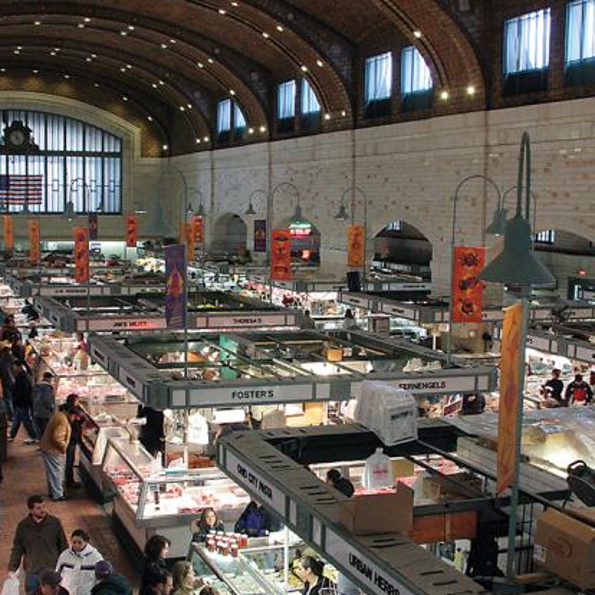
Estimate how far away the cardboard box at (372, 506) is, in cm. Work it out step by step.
Edges: (340, 513), (413, 513)
True span ≈ 37.5 cm
Apparent span = 413 − 340 = 73 px
Focal length ≈ 1060 px
Depth = focal length × true span ÷ apparent span = 1060 × 37.5 ÷ 73 = 544.5 cm
